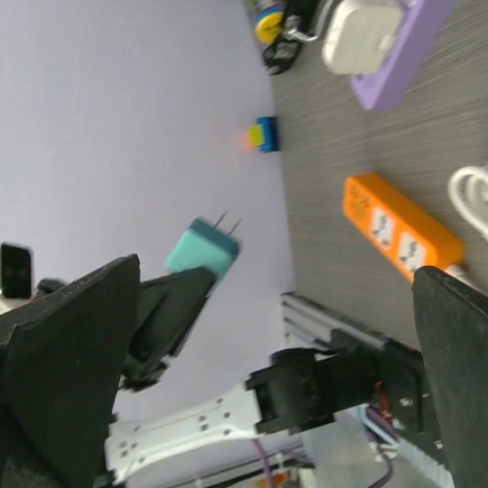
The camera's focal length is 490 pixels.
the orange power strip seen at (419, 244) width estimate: 2.2 inches
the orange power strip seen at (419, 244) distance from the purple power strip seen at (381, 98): 5.6 inches
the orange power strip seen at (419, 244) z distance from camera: 16.7 inches
